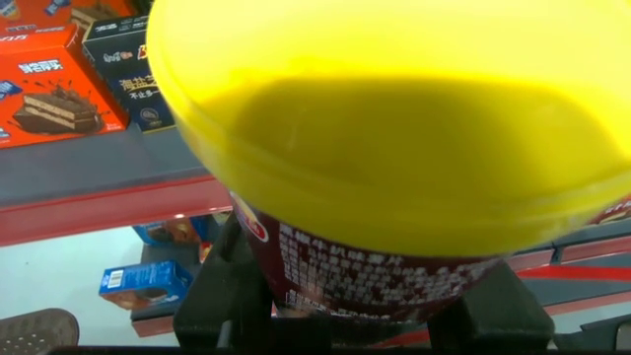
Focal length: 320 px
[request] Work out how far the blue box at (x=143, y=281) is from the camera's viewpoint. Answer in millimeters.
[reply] Somewhere near 592 millimeters.
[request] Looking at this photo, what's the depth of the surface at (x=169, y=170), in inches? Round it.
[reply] 13 inches or so.
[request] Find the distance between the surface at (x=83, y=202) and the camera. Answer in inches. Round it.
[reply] 12 inches.
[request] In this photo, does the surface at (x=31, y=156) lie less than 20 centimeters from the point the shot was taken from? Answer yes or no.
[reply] No
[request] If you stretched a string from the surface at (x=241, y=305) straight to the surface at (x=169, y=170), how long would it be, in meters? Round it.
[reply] They're about 0.28 meters apart.
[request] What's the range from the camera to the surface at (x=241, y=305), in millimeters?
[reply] That's 69 millimeters.
